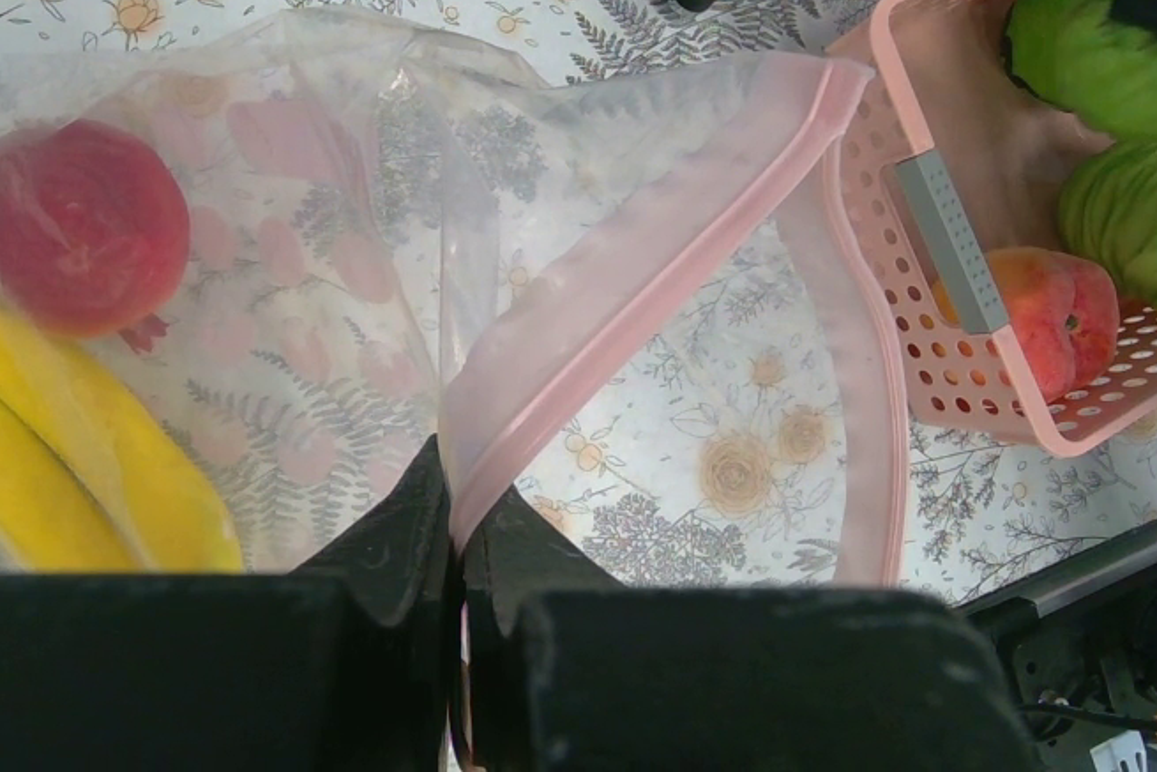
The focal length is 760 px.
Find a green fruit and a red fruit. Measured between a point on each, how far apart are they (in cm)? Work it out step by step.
Green fruit: at (1140, 193), depth ≈ 35.5 cm
Red fruit: at (73, 234), depth ≈ 25.0 cm
Difference in the image plane ≈ 45.0 cm
Depth difference = 35.5 − 25.0 = 10.5 cm
Total distance = √(difference in the image plane² + depth difference²) = √(45.0² + 10.5²) = 46.2 cm
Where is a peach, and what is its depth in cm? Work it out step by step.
Pixel: (1057, 287)
Edge pixels: (1040, 249), (1092, 379)
Apparent span = √((1092 − 1040)² + (379 − 249)²) = 140 px
Real span ≈ 6.5 cm
Distance from the camera = focal length × real span ÷ apparent span = 760 × 6.5 ÷ 140 = 35.3 cm
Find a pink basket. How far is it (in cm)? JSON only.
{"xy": [998, 154], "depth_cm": 41.3}
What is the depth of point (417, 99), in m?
0.345
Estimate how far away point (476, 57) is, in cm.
35.2
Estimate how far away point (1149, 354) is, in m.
0.351
